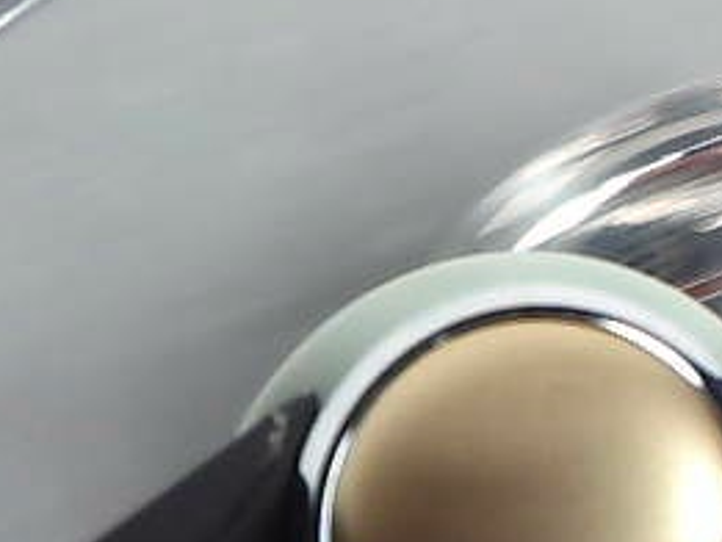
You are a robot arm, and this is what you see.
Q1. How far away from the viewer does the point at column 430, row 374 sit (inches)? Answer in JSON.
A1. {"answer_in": 4.3}

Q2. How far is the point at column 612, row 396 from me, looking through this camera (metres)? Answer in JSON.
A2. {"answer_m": 0.107}

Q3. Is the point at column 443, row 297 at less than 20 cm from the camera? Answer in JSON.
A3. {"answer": true}

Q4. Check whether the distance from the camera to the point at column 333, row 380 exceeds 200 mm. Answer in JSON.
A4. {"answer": false}

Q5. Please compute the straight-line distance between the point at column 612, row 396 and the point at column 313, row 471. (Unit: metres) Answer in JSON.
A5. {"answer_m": 0.028}

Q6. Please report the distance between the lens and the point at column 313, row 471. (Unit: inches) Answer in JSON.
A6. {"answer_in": 4.6}

